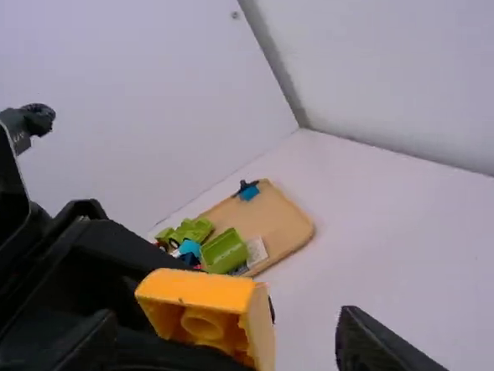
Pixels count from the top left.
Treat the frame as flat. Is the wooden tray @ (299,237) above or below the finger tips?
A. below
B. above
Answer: B
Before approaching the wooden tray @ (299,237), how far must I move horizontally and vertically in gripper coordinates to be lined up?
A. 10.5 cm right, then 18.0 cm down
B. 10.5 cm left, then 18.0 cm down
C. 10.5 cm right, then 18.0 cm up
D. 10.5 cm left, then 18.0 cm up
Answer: A
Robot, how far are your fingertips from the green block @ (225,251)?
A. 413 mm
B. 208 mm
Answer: A
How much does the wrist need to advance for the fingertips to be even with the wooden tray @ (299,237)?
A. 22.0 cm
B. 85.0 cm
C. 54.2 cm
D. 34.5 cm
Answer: D
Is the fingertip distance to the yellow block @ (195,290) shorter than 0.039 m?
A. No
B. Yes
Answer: B
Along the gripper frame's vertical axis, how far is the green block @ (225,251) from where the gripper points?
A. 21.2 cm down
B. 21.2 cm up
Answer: A
